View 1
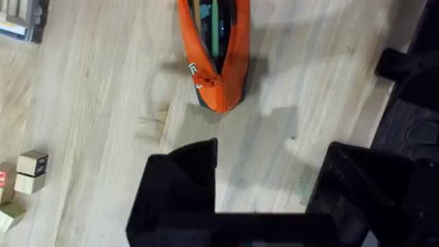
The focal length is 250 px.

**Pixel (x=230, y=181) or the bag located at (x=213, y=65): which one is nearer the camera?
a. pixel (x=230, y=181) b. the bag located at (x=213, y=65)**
b

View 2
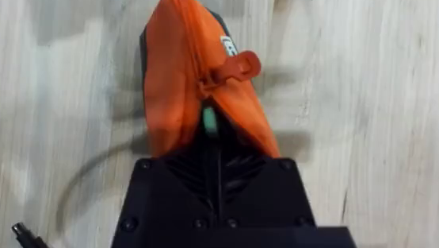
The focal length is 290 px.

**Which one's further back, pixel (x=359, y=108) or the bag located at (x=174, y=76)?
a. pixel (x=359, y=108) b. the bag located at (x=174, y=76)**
a

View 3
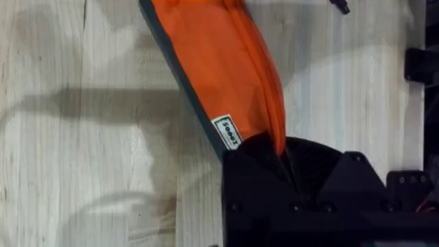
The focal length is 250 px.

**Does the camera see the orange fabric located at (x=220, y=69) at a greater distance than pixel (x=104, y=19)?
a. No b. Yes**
a

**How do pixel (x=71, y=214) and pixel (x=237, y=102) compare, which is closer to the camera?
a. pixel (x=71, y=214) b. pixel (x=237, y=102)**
b

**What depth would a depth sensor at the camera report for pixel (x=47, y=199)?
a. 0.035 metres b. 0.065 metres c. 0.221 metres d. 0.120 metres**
c

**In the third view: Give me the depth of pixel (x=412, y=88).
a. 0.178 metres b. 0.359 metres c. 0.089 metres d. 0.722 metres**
b

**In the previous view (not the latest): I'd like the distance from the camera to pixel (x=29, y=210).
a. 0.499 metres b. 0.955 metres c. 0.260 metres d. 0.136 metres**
c

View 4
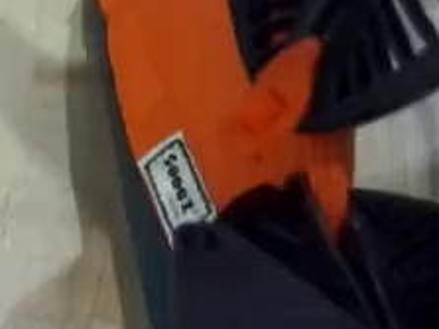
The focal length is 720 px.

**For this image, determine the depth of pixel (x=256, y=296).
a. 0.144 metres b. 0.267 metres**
a

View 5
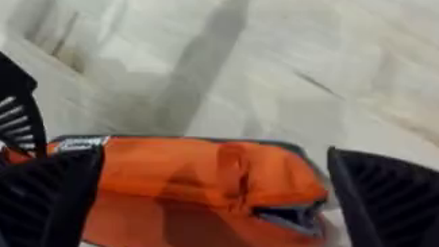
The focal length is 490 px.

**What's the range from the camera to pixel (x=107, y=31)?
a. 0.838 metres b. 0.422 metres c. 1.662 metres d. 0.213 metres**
b

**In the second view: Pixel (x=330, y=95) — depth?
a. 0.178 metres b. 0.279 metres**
b

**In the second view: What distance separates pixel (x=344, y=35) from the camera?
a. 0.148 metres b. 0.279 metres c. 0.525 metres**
b

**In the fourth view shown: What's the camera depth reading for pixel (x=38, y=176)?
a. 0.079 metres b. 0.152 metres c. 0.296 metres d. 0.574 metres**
c

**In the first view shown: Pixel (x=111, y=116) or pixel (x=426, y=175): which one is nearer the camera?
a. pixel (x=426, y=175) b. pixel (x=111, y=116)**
a

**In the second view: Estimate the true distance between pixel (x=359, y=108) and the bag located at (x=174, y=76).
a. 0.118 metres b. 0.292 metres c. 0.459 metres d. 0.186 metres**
d

